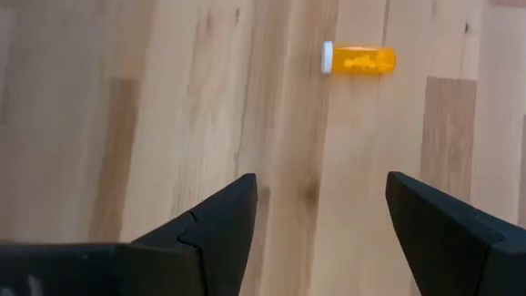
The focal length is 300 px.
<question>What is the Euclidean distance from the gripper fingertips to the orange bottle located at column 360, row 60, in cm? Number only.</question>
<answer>17.5</answer>
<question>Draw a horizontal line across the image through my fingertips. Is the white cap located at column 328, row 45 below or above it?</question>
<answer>above</answer>
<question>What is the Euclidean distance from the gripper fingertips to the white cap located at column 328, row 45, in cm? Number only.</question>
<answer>17.6</answer>
